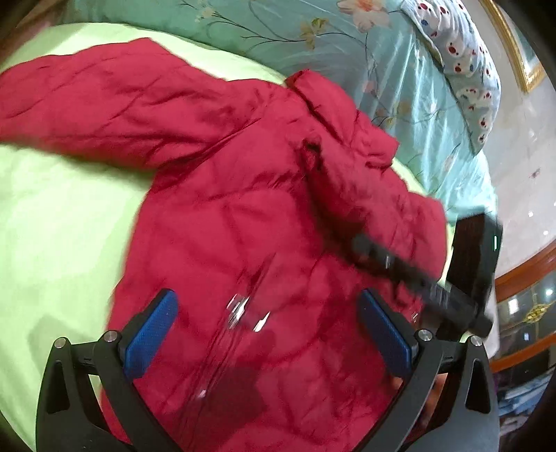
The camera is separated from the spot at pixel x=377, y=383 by 18 cm.
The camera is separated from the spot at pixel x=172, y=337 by 11 cm.
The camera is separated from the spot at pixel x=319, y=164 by 19 cm.
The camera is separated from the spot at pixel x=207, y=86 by 15 cm.
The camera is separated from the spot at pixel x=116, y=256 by 14 cm.
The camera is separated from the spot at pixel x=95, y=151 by 13 cm.
